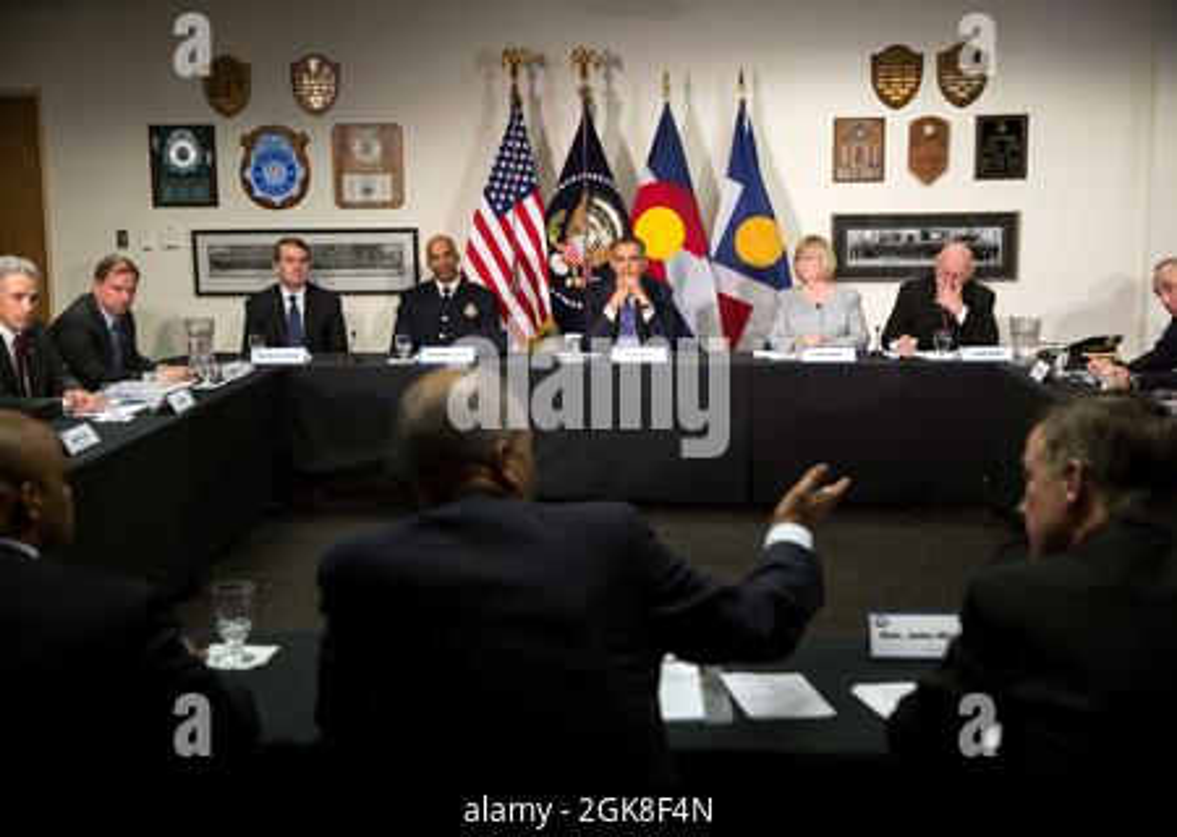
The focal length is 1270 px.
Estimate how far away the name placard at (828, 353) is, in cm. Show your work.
Opposite edges: (798, 353), (857, 353)
Real size ~ 25.7 cm
Size in pixels = 857 - 798 = 59 px
Distance = focal length * real size / size in pixels = 1270 * 25.7 / 59 = 553.2 cm
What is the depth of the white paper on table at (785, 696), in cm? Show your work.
Opposite edges: (721, 675), (835, 713)
Real size ~ 17.3 cm
Size in pixels = sqrt((835 - 721)**2 + (713 - 675)**2) = 120 px
Distance = focal length * real size / size in pixels = 1270 * 17.3 / 120 = 183.1 cm
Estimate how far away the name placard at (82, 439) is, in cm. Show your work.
Opposite edges: (63, 446), (95, 430)
Real size ~ 10.3 cm
Size in pixels = sqrt((95 - 63)**2 + (446 - 430)**2) = 36 px
Distance = focal length * real size / size in pixels = 1270 * 10.3 / 36 = 363.4 cm
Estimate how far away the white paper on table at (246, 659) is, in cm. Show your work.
Opposite edges: (204, 653), (276, 654)
Real size ~ 11.5 cm
Size in pixels = sqrt((276 - 204)**2 + (654 - 653)**2) = 72 px
Distance = focal length * real size / size in pixels = 1270 * 11.5 / 72 = 202.8 cm
